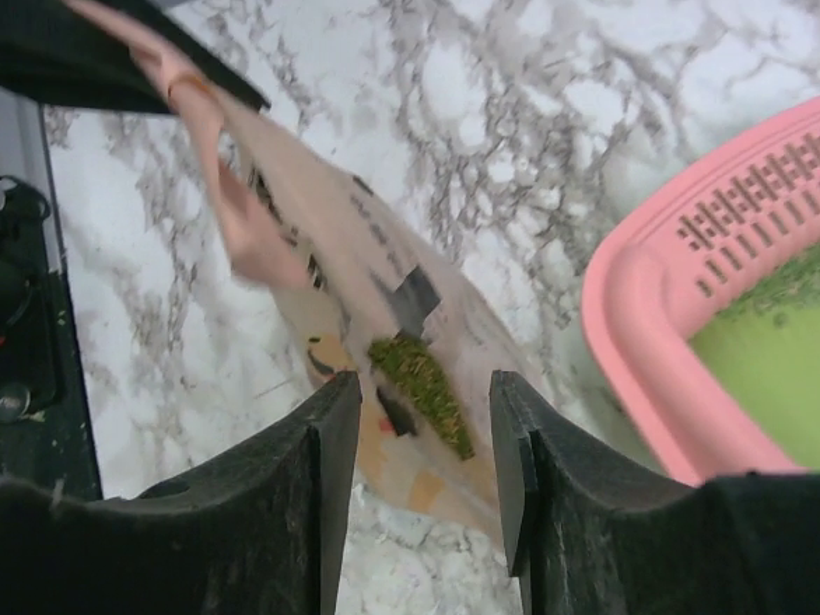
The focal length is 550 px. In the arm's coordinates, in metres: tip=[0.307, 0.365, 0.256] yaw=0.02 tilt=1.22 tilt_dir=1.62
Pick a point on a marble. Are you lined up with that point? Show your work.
Marble: at (514, 107)
Spot straight below the gripper: (464, 455)
Gap right in the image ≈ 0.047 m
Gap up in the image ≈ 0.277 m
Image right, in the arm's axes = (cos(yaw), sin(yaw)) = (cos(0.02), sin(0.02)) = (1.000, 0.020)
Image up, in the arm's axes = (-sin(yaw), cos(yaw)) = (-0.020, 1.000)
Move = gap right · image right + gap up · image up = 0.047 · (1.000, 0.020) + 0.277 · (-0.020, 1.000) = (0.041, 0.278) m
Goal = tip + move = (0.307, 0.365) + (0.041, 0.278) = (0.348, 0.643) m
Length of the move = √(0.041² + 0.278²) = 0.281 m
Lined up (within 0.02 m)? 0.281 ≥ 0.02, so no
